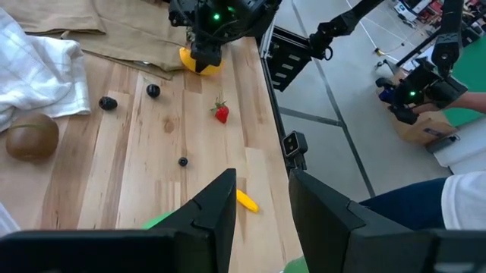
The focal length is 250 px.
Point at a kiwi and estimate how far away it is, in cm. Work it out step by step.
Location: (33, 133)
Opposite edges: (32, 114), (32, 160)
Apparent span = 160 - 114 = 46 px
True span ≈ 6.1 cm
Depth = focal length * true span / apparent span = 250 * 6.1 / 46 = 33.2 cm
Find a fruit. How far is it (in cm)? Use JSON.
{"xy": [153, 87], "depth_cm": 47.2}
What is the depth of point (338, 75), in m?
3.25
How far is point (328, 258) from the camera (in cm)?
7.0
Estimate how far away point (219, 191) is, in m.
0.08
